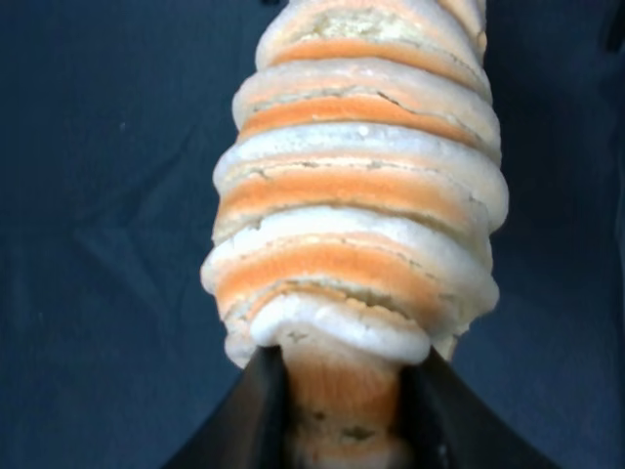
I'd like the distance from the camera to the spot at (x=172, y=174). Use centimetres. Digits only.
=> 33.2
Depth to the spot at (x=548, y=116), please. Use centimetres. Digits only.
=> 30.9
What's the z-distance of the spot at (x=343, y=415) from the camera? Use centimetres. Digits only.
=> 10.0
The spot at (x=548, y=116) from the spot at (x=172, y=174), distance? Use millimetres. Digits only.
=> 204
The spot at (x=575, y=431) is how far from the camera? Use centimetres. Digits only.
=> 27.9
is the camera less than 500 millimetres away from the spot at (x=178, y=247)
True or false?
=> True.
